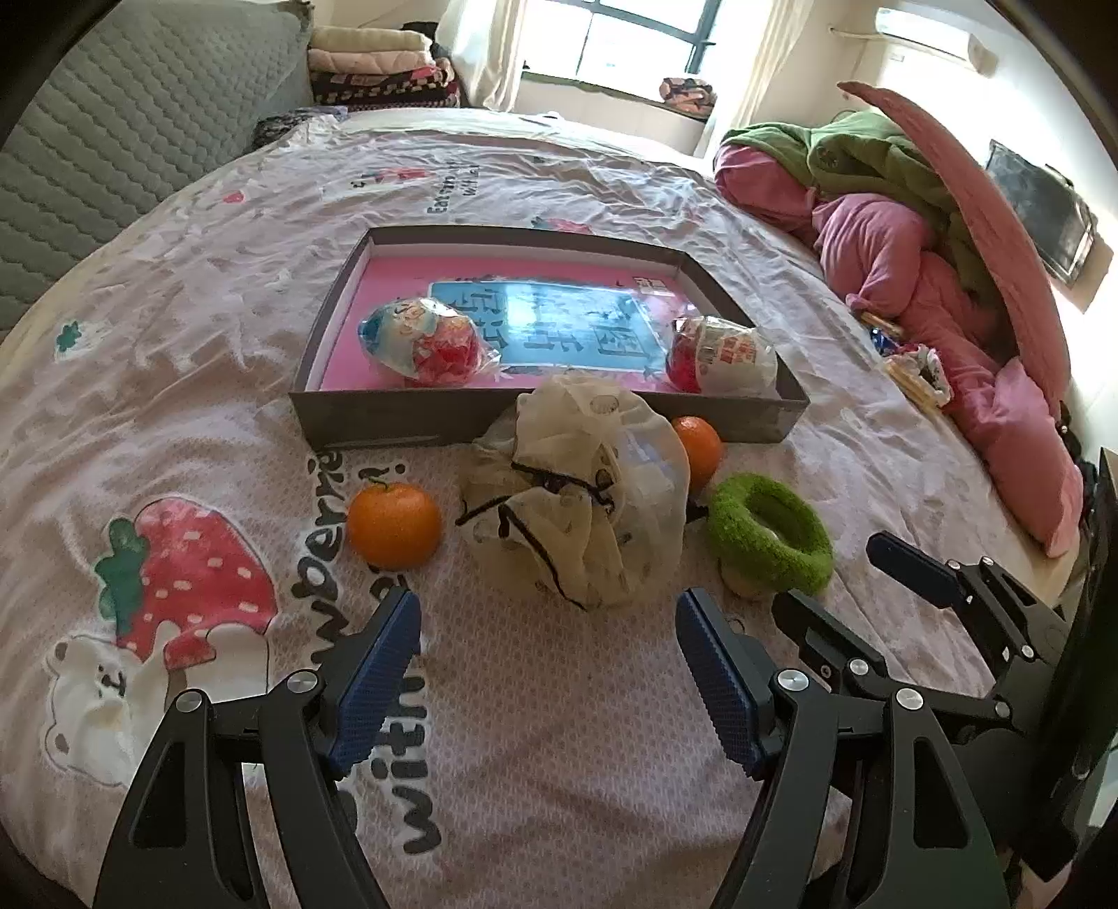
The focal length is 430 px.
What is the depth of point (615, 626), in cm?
17.0
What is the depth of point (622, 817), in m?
0.12
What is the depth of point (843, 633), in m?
0.12
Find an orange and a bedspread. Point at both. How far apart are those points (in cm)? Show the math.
Orange: at (393, 525), depth: about 15.4 cm
Bedspread: at (549, 762), depth: about 13.0 cm
Offset in the image plane: about 10.2 cm
Depth offset = 15.4 - 13.0 = 2.4 cm
Total distance = sqrt(offset in the image plane^2 + depth offset^2) = sqrt(10.2^2 + 2.4^2) = 10.5 cm
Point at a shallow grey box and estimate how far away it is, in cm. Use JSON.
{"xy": [367, 418], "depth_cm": 19.2}
